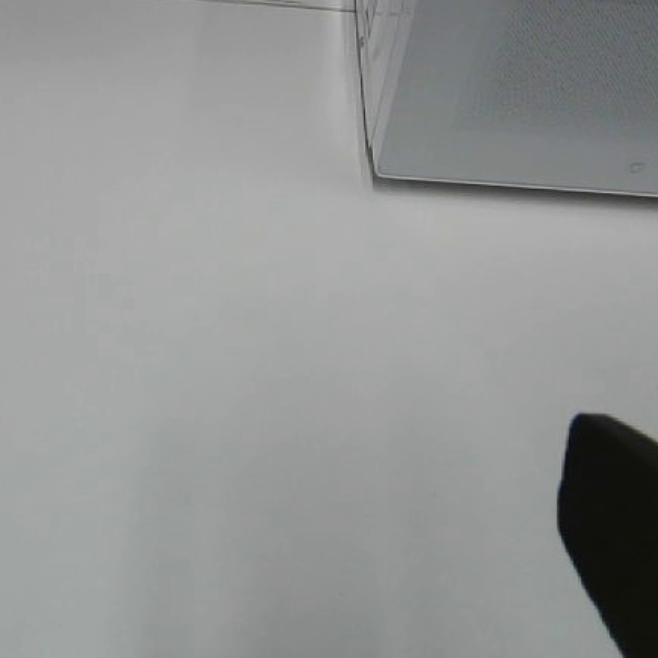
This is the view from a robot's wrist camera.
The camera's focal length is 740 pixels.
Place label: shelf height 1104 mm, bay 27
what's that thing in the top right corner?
It's a boxy object with a smooth grey face and a fine dotted pattern on it.
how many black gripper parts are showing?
Just one
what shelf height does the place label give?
The label gives a shelf height of 1104 mm.
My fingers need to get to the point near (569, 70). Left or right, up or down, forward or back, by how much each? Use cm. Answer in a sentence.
The fingertips need to go 18.8 cm to the right, 2.8 cm up and 36.0 cm forward.
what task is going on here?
No clear task is visible, since nothing is being held or moved in view.
